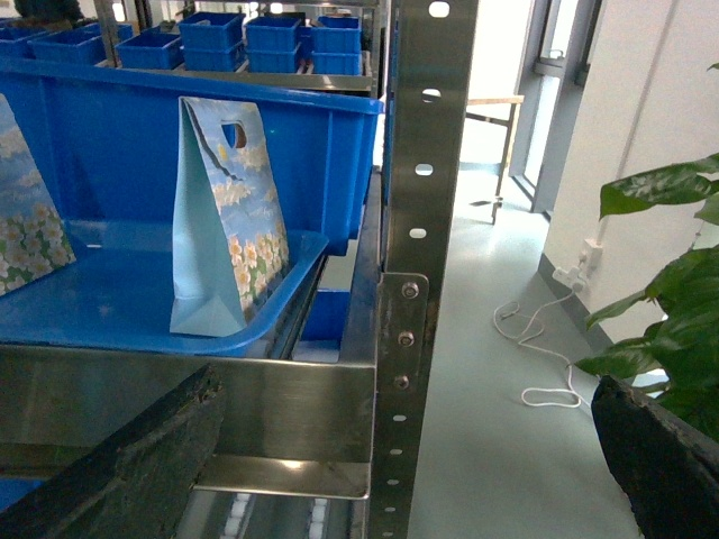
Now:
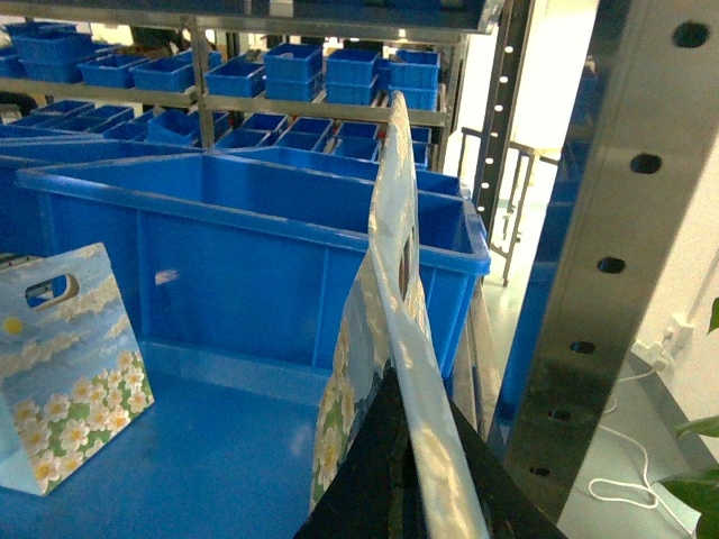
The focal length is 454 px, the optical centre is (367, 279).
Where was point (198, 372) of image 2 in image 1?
[119, 242]
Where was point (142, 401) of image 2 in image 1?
[63, 256]
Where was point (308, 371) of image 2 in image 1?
hidden
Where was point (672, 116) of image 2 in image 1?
out of view
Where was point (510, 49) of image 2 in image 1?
out of view
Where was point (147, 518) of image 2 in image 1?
[73, 320]
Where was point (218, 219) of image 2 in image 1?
[122, 82]
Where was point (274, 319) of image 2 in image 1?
hidden
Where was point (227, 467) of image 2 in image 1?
[149, 292]
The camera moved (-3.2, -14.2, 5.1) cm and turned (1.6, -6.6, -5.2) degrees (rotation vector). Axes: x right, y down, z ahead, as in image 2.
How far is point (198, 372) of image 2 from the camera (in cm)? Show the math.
In image 1: (119, 242)
Lens distortion: small
Corrected for the turn = (119, 242) rotated by (-1.6, 6.6, 5.2) degrees = (187, 238)
Shift in y = 238 - 372 = -134 px
Pixels from centre = 238 - 279 = -41 px
Depth = (focal length · move down - pixels from centre · move ahead) / shift = (454 · (-14.2) - (-41) · 5.1) / (-134) = (-6446.8 - (-209.1)) / (-134) = -6237.7 / (-134) = 46.5 cm
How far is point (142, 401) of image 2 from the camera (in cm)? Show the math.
In image 1: (63, 256)
Lens distortion: small
Corrected for the turn = (63, 256) rotated by (-1.6, 6.6, 5.2) degrees = (136, 246)
Shift in y = 246 - 401 = -155 px
Pixels from centre = 246 - 279 = -33 px
Depth = (focal length · move down - pixels from centre · move ahead) / shift = (454 · (-14.2) - (-33) · 5.1) / (-155) = (-6446.8 - (-168.3)) / (-155) = -6278.5 / (-155) = 40.5 cm
